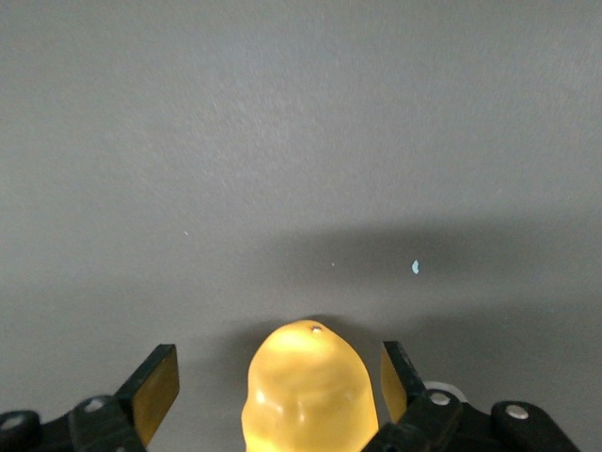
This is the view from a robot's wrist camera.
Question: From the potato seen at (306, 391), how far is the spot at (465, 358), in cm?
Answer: They're about 9.9 centimeters apart.

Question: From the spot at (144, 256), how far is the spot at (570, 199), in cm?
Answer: They're about 23.4 centimeters apart.

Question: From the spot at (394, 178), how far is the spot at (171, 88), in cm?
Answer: They're about 13.0 centimeters apart.

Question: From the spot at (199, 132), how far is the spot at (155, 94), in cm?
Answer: They're about 3.2 centimeters apart.

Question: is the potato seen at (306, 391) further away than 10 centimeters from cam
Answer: yes

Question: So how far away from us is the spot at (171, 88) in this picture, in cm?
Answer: About 19.8 centimeters.

